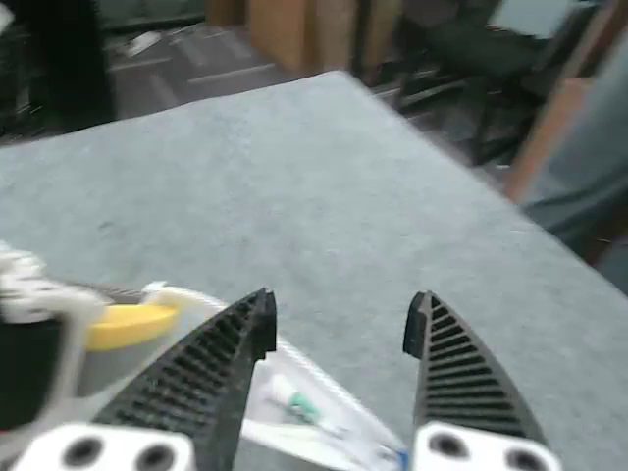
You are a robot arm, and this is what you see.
Input: Determine whether the spot at [352, 291] is located at a distance greater than 960 millimetres from the camera. Answer in JSON.
Output: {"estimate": false}
Input: Find the distance between the spot at [545, 128] and the camera. [millimeters] Answer in JSON.
Output: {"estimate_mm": 1088}
Input: Is it the spot at [181, 82] or the spot at [444, 221] that's closer to the camera? Answer in JSON.
Output: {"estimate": "spot at [444, 221]"}
Input: distance camera the spot at [575, 353]
[millimeters] Answer in JSON.
Output: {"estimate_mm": 394}
Input: Would you say the spot at [90, 169] sits under 400 millimetres away from the camera? Answer in JSON.
Output: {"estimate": false}
Input: Straight-line distance, the spot at [90, 169] to the spot at [444, 221], in millimeters? Answer in JSON.
Output: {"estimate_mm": 410}
Input: Is the spot at [294, 227] less than 1100 millimetres away from where the picture was taken? Answer in JSON.
Output: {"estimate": true}
